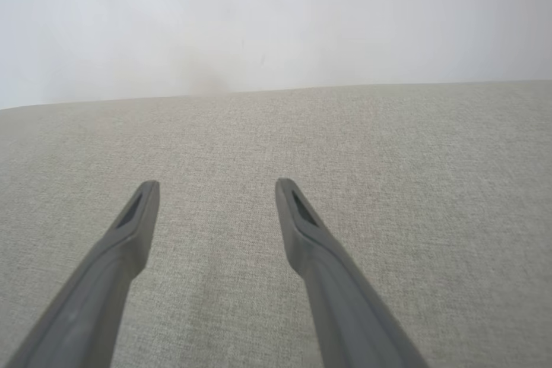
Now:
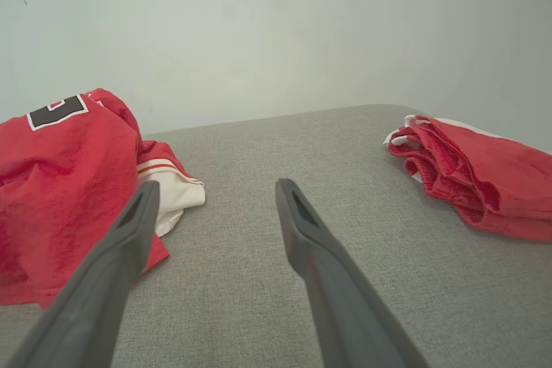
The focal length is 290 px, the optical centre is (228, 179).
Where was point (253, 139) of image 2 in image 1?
[449, 116]
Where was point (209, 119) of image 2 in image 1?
[341, 74]
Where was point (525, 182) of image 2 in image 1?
out of view
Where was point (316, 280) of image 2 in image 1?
on the gripper
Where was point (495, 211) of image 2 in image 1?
out of view
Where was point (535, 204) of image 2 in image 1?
out of view
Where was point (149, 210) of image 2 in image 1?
on the gripper
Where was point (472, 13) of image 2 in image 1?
out of view
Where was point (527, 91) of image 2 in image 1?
out of view
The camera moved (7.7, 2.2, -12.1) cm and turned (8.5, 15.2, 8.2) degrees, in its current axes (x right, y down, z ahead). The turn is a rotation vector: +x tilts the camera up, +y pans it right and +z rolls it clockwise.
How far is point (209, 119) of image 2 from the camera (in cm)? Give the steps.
Match in image 1: (341, 74)
Lens distortion: small
With the camera's turn undone = (341, 74) rotated by (-8.5, -15.2, -8.2) degrees = (245, 117)
Parallax in x = 245 - 209 = 36 px
Pixels from centre = 245 - 228 = 17 px
Depth = (focal length * move right - pixels from centre * move ahead) / parallax = (290 * 7.7 - 17 * (-12.1)) / 36 = (2233 - (-205.7)) / 36 = 2438.7 / 36 = 67.7 cm
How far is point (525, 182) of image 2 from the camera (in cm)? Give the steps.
Match in image 1: out of view, so can't triangulate
Depth by eye: about 22.6 cm
